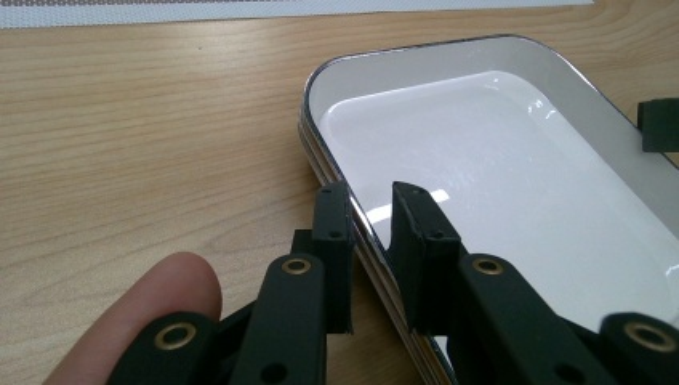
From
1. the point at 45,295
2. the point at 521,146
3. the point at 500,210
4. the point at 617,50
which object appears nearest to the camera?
the point at 45,295

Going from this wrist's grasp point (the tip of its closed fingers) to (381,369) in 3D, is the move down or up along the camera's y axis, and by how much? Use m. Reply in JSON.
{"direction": "down", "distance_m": 0.050}

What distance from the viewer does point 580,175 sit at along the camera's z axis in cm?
17.0

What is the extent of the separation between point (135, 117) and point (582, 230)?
19.2cm

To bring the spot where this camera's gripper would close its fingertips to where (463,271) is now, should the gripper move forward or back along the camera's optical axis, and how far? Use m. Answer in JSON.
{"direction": "back", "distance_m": 0.047}

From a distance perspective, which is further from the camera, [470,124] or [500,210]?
[470,124]

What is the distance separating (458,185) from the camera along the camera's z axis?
148mm

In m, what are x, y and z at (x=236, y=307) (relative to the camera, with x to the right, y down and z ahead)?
(-0.032, 0.036, 0.108)

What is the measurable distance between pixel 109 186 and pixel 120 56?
0.219 ft

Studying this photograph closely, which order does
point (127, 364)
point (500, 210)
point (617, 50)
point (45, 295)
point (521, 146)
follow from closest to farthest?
point (127, 364) < point (45, 295) < point (500, 210) < point (521, 146) < point (617, 50)

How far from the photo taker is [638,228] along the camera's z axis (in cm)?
15.6

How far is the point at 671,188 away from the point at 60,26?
28.1 cm

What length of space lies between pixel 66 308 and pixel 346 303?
8.5 cm

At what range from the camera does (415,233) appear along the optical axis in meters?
0.077

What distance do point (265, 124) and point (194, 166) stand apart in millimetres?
36

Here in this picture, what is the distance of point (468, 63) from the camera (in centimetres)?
18.4

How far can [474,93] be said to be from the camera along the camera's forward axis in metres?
0.186

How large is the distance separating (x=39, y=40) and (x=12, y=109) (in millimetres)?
38

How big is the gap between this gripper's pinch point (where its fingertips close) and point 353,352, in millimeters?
45

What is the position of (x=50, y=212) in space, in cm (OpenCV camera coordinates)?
(-9.4, 0.6, 11.2)

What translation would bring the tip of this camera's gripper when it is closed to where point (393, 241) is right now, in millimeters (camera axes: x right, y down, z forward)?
(5, 6, -21)

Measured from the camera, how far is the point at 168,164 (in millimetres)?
131

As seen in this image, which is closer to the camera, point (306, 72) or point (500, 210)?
point (500, 210)

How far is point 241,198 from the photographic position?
13.1cm

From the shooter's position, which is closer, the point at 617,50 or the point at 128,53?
the point at 128,53

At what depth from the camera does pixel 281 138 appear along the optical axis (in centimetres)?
15.0

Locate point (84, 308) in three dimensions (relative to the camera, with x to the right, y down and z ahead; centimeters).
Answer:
(-7.5, 3.4, 10.1)
